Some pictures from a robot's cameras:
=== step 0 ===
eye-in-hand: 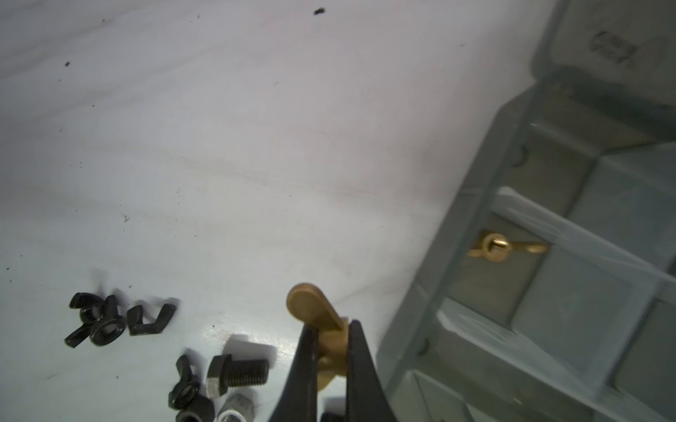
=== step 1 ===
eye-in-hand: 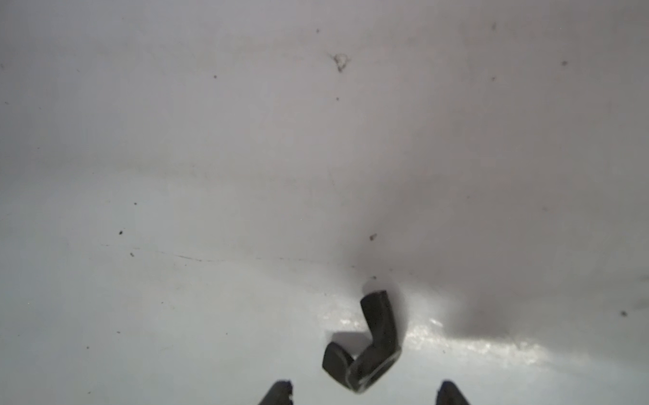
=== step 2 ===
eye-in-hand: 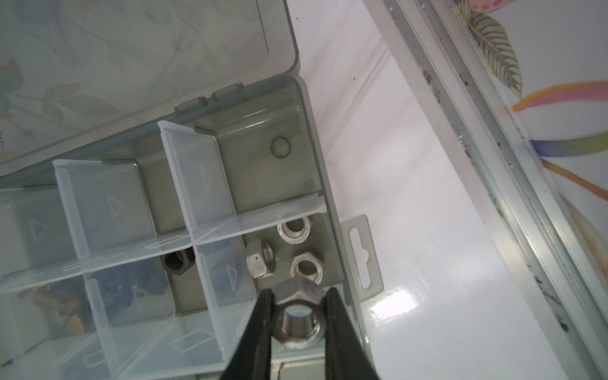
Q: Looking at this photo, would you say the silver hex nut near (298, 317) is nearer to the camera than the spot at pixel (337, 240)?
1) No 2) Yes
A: 2
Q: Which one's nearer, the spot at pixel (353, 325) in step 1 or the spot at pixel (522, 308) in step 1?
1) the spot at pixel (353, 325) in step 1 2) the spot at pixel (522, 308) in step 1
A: 2
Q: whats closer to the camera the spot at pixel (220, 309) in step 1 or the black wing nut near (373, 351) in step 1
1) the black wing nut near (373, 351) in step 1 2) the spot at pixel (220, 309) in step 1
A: 1
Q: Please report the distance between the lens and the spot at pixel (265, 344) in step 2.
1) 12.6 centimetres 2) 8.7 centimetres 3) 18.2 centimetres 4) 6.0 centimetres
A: 4
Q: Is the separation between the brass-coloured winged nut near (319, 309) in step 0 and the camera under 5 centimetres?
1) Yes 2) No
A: 2
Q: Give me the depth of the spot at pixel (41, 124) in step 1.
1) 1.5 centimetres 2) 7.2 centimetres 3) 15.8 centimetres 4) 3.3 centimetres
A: 3
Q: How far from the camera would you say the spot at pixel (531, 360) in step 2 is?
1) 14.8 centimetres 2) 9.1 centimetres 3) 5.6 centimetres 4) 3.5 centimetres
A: 1
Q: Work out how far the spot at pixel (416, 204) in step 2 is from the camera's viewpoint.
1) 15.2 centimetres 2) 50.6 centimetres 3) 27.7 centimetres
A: 1
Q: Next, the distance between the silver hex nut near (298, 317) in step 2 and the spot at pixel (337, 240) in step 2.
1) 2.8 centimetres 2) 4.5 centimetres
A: 2
